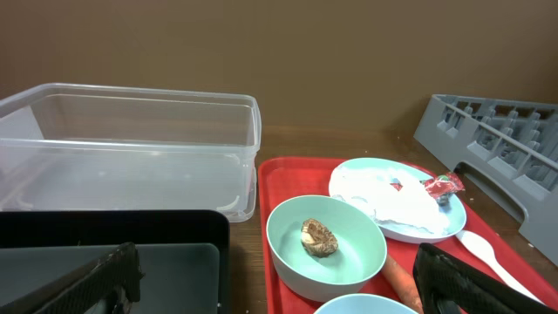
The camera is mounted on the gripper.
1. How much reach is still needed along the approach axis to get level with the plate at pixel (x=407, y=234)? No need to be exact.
21 cm
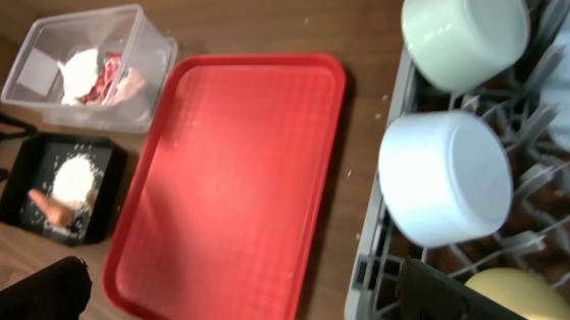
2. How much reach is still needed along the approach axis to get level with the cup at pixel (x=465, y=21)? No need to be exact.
23 cm
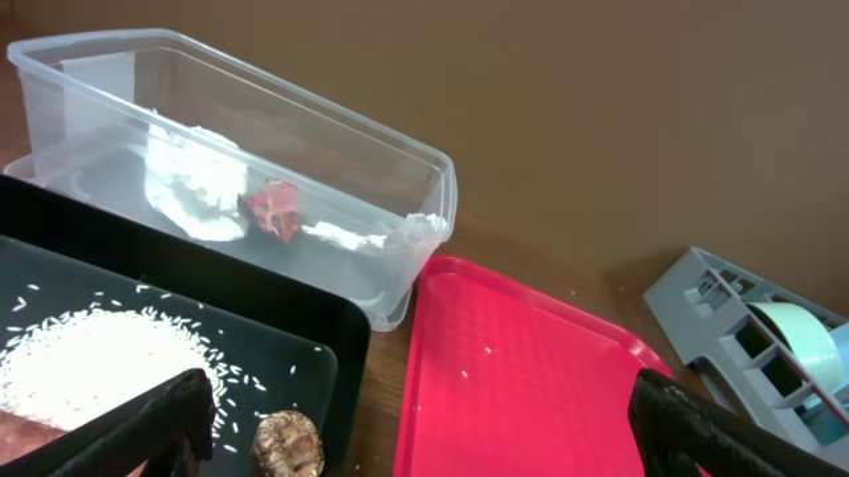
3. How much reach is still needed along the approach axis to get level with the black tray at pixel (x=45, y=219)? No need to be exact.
18 cm
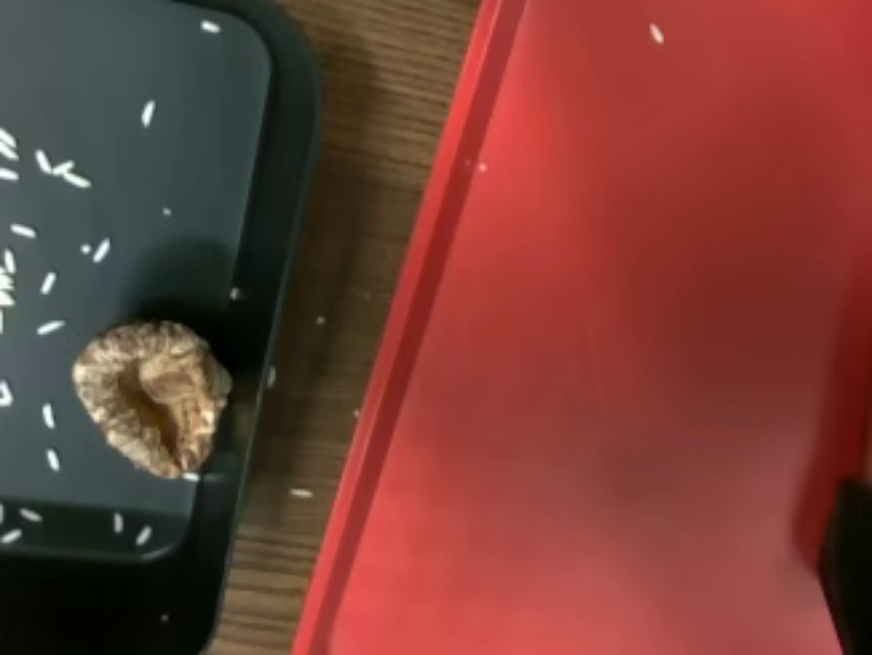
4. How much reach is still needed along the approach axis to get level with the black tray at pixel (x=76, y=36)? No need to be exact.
14 cm
